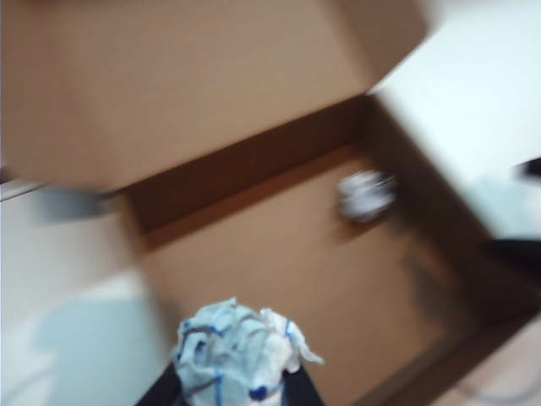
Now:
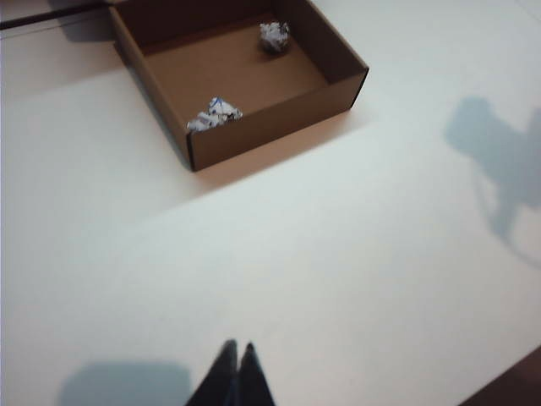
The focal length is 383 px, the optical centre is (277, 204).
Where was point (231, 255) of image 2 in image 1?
out of view
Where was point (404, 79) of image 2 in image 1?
out of view
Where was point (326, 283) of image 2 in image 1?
out of view
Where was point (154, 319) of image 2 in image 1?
out of view
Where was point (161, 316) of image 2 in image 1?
out of view
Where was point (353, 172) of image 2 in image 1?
out of view
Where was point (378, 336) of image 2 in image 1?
out of view
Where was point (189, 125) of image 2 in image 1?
out of view
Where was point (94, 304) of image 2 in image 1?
out of view
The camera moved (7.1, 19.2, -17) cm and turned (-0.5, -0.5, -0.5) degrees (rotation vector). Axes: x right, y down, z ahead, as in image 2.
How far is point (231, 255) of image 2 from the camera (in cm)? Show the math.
In image 1: out of view, so can't triangulate
Depth ≈ 35.4 cm
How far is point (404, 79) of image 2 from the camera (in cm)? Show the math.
In image 1: out of view, so can't triangulate
Depth ≈ 48.7 cm
